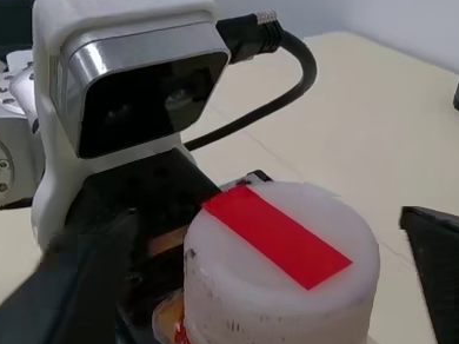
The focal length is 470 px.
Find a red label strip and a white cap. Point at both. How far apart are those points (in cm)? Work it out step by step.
Red label strip: pixel (292, 247), depth ≈ 9.7 cm
White cap: pixel (279, 337), depth ≈ 8.7 cm
Offset in the image plane ≈ 1.6 cm
Depth offset = 9.7 - 8.7 = 1.0 cm
Distance = √(offset in the image plane² + depth offset²) = √(1.6² + 1.0²) = 1.9 cm
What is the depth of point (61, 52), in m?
0.112
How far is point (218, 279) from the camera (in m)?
0.090
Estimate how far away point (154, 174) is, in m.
0.158
